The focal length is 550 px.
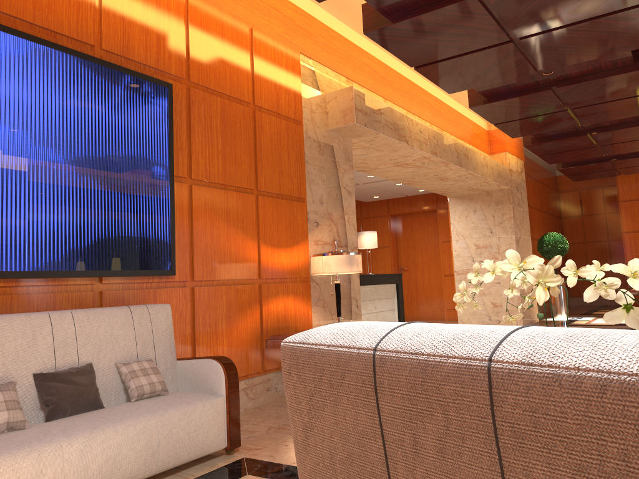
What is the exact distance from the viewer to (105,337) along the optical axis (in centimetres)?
324

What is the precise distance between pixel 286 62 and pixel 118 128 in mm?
2302

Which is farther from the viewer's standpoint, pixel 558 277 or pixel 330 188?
pixel 330 188

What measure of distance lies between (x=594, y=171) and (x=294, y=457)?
11642 millimetres

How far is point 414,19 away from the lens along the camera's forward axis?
4845 millimetres

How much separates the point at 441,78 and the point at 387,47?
45.5 inches

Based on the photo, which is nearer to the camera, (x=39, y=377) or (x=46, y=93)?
(x=39, y=377)

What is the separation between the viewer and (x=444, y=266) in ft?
43.0

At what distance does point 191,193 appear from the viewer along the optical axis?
4.34 meters

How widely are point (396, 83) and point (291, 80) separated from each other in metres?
2.67

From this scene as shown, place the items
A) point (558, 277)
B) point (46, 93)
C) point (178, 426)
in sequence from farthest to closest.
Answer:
1. point (46, 93)
2. point (178, 426)
3. point (558, 277)

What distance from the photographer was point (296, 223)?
5.45m

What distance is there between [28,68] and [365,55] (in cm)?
468

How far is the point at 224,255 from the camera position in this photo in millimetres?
4559

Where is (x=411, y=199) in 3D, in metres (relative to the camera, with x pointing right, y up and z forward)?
(2.28, 0.43, 13.73)

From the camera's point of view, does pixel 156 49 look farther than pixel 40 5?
Yes

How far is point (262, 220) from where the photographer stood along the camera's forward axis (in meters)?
5.01

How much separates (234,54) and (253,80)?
0.31 metres

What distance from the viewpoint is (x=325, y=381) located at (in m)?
0.65

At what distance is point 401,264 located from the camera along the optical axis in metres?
14.1

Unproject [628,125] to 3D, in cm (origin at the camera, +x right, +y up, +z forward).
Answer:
(501, 150, 895)

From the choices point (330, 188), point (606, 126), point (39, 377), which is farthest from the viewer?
point (606, 126)

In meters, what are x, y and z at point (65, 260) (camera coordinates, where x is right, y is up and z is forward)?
(-1.54, -0.26, 3.34)
